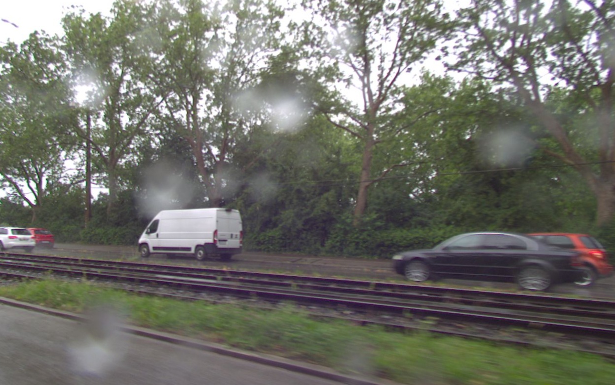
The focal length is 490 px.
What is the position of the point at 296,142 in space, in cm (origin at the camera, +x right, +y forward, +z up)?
(-105, 4244, 419)

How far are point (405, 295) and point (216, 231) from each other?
14175 millimetres

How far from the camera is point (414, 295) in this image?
9.41 m

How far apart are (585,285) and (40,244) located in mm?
25780

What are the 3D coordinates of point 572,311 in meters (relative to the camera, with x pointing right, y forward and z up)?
(4.04, 8.14, -1.79)

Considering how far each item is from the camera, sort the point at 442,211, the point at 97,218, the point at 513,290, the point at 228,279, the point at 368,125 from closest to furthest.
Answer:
the point at 513,290 → the point at 228,279 → the point at 442,211 → the point at 368,125 → the point at 97,218

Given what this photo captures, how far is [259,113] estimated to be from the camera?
4033cm

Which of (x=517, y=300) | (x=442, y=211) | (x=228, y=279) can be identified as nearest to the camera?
(x=517, y=300)

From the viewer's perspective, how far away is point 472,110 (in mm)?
22667

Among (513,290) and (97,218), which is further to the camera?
(97,218)

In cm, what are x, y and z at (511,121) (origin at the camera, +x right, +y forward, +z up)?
(871, 2279, 297)

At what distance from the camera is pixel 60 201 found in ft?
140

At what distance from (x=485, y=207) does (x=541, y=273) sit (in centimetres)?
1120

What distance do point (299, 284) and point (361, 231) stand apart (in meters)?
14.8

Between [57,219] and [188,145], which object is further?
[57,219]

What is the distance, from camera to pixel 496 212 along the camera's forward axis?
904 inches

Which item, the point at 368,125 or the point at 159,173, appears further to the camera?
the point at 159,173

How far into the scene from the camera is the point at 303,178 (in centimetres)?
2963

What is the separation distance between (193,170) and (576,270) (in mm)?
23881

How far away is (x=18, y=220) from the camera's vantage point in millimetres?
49983

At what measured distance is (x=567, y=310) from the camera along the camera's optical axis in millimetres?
8132

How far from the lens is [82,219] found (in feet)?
134

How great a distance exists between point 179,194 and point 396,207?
14.1 meters
